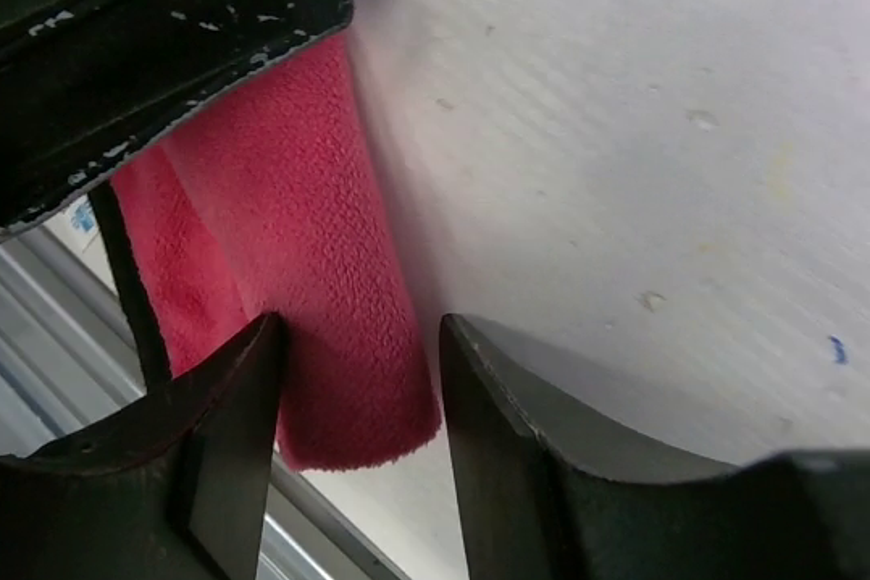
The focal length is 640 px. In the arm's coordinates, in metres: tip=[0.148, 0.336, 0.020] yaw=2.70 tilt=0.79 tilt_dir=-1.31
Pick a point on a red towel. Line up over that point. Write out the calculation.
Red towel: pixel (254, 214)
Where the gripper would land: (360, 328)
Error right in the picture ≈ -0.019 m
Error up in the picture ≈ 0.029 m
Picture right, in the arm's axes = (cos(yaw), sin(yaw)) = (cos(2.70), sin(2.70)) = (-0.904, 0.427)
Picture up, in the arm's axes = (-sin(yaw), cos(yaw)) = (-0.427, -0.904)
Move = error right * picture right + error up * picture up = -0.019 * (-0.904, 0.427) + 0.029 * (-0.427, -0.904) = (0.005, -0.034) m
Target = tip + move = (0.148, 0.336) + (0.005, -0.034) = (0.153, 0.302) m
Distance to move = sqrt(0.005^2 + (-0.034)^2) = 0.034 m
Lined up before the move (within 0.02 m)? 0.034 >= 0.02, so no
